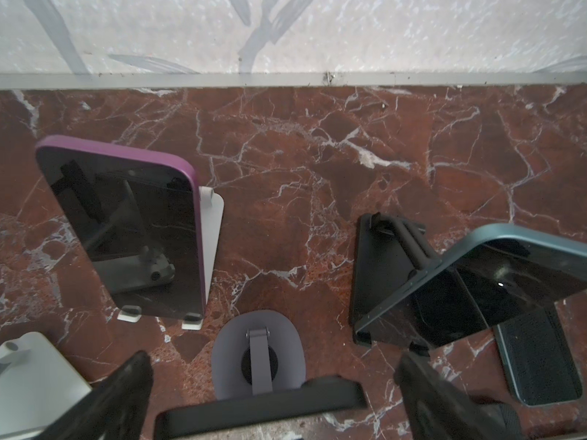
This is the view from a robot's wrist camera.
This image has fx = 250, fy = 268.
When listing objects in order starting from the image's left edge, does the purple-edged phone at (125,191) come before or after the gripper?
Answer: before
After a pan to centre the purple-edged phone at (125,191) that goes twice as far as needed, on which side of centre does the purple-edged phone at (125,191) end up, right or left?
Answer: right
